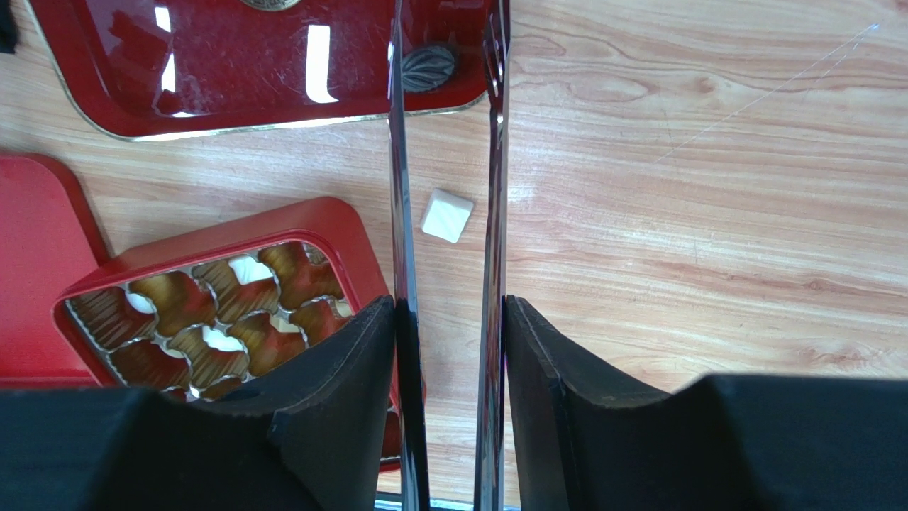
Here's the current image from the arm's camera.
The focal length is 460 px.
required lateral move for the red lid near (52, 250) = left
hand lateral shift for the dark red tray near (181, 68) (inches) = 6.0 left
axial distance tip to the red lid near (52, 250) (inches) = 4.7
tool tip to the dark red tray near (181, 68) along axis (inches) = 6.4
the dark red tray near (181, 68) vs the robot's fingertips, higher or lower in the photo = higher
